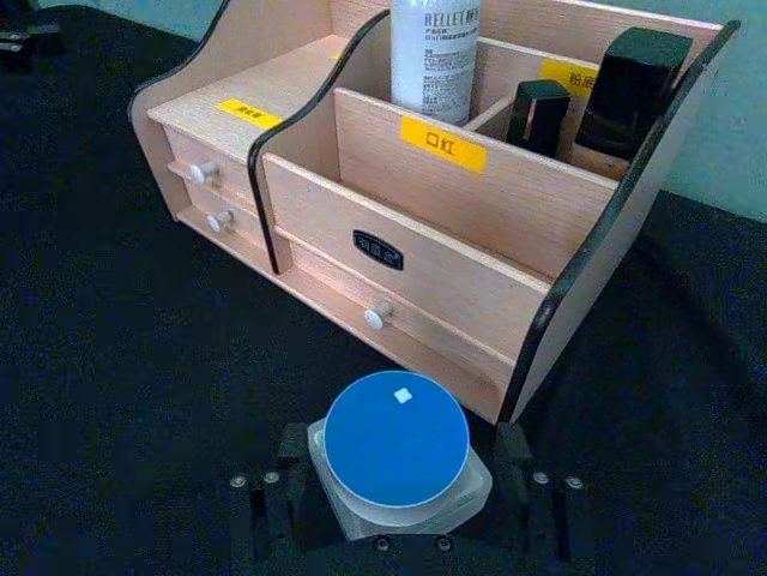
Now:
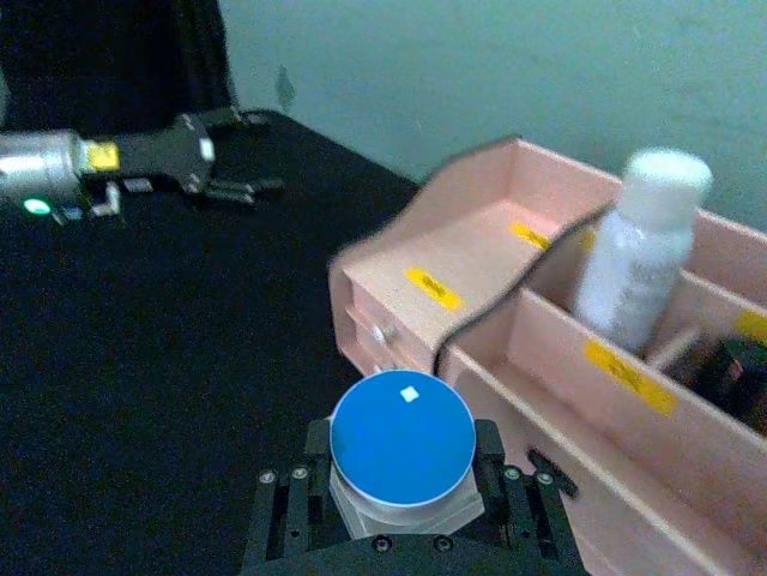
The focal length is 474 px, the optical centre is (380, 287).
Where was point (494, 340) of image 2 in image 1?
[319, 152]
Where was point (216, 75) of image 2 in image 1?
out of view
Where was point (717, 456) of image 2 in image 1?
[527, 196]
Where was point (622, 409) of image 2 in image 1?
[446, 185]
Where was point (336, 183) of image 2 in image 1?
[162, 67]
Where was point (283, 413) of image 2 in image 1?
[117, 286]
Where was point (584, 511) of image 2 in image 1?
[409, 274]
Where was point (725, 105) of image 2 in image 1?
out of view
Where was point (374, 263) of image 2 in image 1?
[185, 102]
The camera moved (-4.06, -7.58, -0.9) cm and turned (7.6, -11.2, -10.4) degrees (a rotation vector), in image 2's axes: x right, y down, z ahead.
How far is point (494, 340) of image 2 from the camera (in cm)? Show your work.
In image 1: (319, 152)
Lens distortion: small
Without the rotation = (319, 152) rotated by (-7.6, 11.2, 10.4) degrees = (431, 218)
Disparity in y = 218 - 340 = -122 px
Pixels from centre = 218 - 287 = -69 px
Depth = (focal length × move down - pixels from centre × move ahead) / disparity = (474 × (-7.58) - (-69) × (-0.9)) / (-122) = (-3592.92 - 62.1) / (-122) = -3655.02 / (-122) = 30.0 cm
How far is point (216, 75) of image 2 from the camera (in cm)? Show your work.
In image 1: out of view, so can't triangulate
Depth by eye ≈ 94.2 cm
